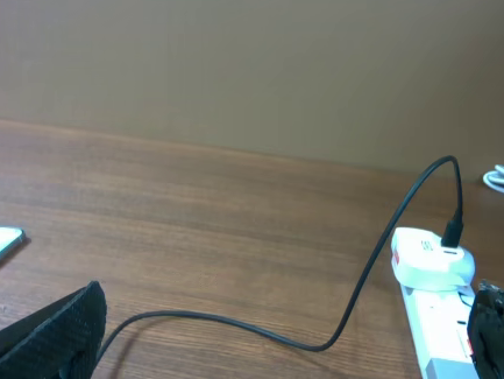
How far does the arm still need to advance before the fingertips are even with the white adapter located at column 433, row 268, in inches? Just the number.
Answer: 7.6
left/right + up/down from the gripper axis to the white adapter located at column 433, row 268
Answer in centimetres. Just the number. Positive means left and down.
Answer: [-12.7, 14.7]
